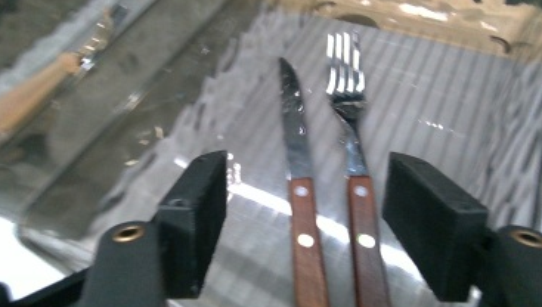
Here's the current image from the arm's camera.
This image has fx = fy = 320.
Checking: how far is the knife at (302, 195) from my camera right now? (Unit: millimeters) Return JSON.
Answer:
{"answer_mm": 182}
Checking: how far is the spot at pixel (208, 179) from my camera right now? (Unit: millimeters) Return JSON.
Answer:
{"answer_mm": 81}
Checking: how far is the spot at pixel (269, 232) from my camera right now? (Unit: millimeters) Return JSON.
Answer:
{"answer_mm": 179}
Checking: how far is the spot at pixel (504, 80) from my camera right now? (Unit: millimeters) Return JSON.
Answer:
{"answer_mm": 200}
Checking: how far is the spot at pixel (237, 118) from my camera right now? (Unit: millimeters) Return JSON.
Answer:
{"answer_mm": 220}
